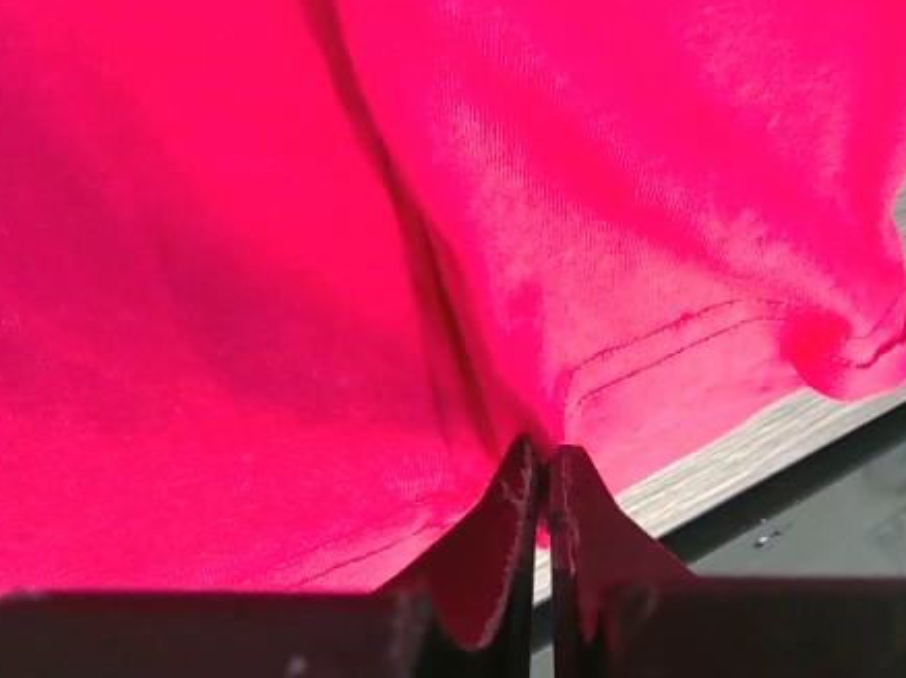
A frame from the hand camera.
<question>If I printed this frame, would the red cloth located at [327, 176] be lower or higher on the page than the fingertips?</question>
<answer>Higher.</answer>
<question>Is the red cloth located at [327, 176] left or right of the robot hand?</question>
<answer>Left.</answer>
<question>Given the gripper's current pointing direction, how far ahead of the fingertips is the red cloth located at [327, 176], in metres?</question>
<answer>0.014m.</answer>
